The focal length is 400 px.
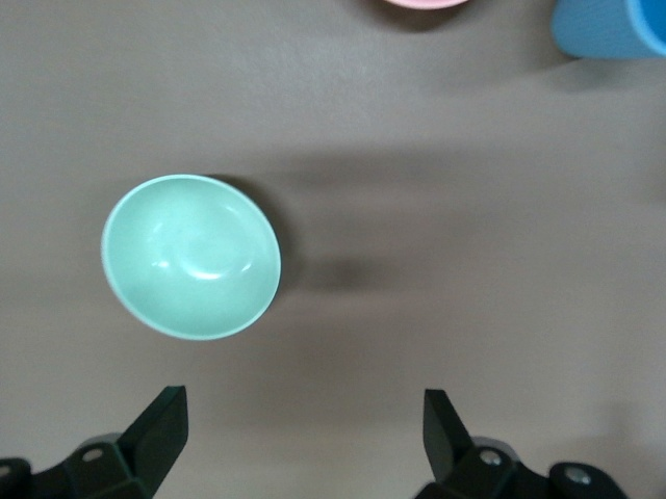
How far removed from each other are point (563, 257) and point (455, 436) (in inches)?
11.92

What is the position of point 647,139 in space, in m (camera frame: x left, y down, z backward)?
(-0.256, -0.091, -0.327)

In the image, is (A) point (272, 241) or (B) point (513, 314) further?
(B) point (513, 314)

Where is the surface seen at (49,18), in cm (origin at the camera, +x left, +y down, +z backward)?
(21.3, -17.4, -29.8)

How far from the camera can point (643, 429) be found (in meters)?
0.426

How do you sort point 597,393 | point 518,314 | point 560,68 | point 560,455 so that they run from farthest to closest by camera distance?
point 560,455 → point 597,393 → point 518,314 → point 560,68

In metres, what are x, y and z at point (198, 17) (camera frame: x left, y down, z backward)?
(0.102, -0.175, -0.298)

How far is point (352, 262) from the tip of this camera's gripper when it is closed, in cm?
20.7

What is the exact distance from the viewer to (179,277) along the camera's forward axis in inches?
13.97

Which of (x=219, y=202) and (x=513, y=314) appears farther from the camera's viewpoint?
(x=513, y=314)

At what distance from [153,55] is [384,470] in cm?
46.1

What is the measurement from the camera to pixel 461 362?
0.398m

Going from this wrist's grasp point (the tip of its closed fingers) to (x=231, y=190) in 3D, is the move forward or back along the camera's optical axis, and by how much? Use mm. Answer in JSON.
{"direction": "forward", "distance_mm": 138}

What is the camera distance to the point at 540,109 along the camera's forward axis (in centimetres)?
31.9

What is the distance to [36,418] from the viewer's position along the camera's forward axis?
421mm

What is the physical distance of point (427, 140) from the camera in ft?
1.074

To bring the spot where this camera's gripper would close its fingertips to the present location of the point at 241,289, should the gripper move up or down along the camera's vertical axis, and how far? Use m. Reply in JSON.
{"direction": "up", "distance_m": 0.026}

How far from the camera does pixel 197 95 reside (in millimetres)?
316

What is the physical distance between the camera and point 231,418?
0.421 metres

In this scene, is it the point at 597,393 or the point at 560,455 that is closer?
the point at 597,393

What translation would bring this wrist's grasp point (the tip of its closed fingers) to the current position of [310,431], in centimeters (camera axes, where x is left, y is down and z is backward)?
(1.6, 13.3, -26.3)

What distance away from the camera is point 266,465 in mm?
442

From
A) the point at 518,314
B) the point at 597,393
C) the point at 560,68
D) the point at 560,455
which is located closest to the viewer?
the point at 560,68

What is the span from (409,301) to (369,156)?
5.47 inches

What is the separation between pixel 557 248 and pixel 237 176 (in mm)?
288

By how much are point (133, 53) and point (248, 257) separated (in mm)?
182

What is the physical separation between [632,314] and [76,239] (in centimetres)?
51.9
